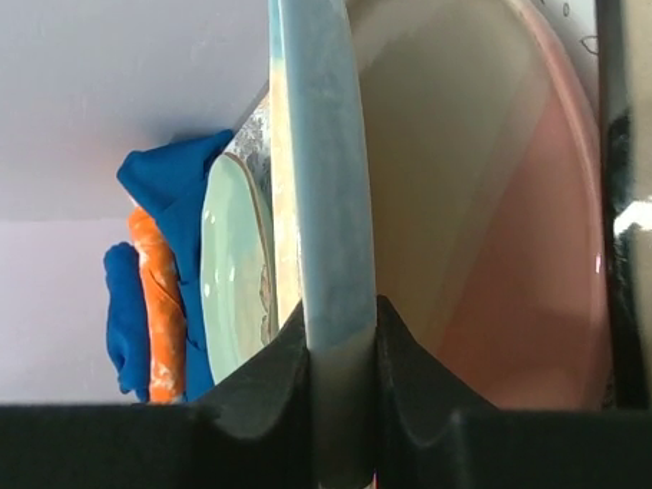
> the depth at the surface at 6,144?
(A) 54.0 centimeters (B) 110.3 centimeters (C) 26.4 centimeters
(A) 54.0 centimeters
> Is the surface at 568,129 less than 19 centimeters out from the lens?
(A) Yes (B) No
(A) Yes
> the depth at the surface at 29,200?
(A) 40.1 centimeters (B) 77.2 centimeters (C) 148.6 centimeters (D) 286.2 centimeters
(B) 77.2 centimeters
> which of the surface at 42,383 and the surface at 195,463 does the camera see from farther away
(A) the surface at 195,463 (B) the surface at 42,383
(B) the surface at 42,383
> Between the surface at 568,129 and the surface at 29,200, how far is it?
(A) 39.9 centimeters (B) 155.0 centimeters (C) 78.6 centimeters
(C) 78.6 centimeters
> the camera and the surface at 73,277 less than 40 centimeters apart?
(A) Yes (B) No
(B) No
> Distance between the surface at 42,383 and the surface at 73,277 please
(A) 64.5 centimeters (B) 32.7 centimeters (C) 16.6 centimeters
(C) 16.6 centimeters
